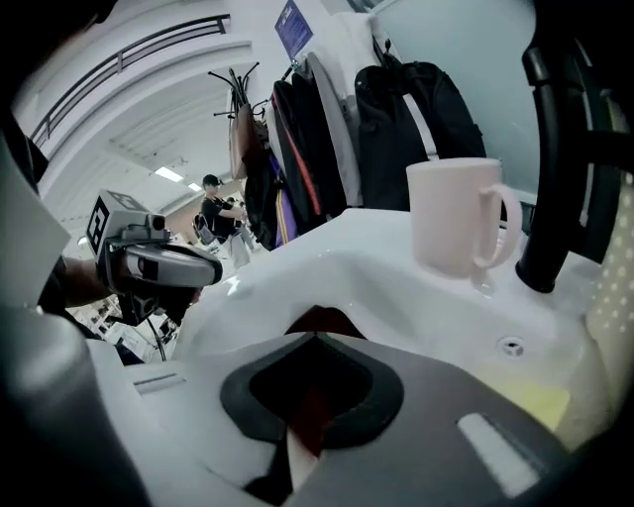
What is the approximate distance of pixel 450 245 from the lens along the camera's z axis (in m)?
0.098

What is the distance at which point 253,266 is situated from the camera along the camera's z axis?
0.271 metres

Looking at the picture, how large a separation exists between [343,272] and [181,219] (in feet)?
17.445

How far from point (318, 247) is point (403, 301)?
160 millimetres

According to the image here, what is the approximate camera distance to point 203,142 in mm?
2507

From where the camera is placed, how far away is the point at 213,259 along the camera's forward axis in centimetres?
13.7

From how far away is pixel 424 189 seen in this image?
0.096 meters

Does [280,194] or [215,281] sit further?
[280,194]

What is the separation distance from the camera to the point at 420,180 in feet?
0.313

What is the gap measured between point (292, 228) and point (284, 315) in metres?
0.541

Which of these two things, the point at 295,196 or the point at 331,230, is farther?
the point at 295,196

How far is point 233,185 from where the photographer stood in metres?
4.051

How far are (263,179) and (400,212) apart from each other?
2.040ft

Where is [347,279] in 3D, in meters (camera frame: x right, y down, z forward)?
(0.047, 0.036, 0.238)

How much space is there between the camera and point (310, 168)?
0.542m

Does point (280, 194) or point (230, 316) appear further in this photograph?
point (280, 194)

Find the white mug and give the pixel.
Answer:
(457,212)

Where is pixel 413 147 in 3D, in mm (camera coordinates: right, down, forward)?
(197, -231, 236)
